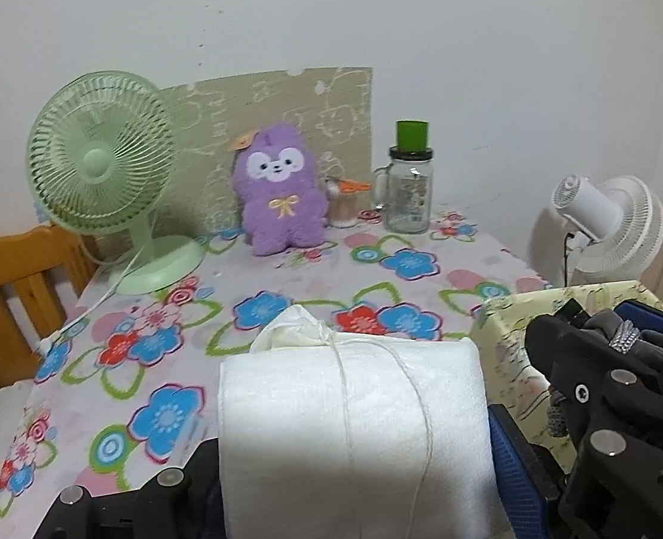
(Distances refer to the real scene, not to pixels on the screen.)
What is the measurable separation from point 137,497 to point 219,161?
632 mm

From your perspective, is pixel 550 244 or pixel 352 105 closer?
pixel 352 105

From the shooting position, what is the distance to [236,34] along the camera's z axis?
1.717 ft

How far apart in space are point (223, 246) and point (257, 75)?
30.5 cm

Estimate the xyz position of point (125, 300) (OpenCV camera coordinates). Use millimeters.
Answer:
(-308, 38, 486)

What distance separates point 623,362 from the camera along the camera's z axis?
68 millimetres

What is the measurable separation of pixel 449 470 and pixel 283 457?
1.70 inches

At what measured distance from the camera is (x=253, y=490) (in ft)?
0.239

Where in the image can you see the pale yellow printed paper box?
(510, 322)

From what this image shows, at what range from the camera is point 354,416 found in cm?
8.6

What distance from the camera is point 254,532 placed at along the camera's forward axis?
6.8 centimetres

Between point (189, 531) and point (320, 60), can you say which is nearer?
point (189, 531)

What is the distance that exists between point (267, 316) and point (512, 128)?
25.82 inches

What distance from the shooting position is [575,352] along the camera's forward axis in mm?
84

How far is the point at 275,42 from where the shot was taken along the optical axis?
1.790 feet

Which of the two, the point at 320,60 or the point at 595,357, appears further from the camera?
the point at 320,60

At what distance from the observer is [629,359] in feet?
0.227

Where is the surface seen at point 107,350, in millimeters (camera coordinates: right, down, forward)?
(-282, 91, 389)
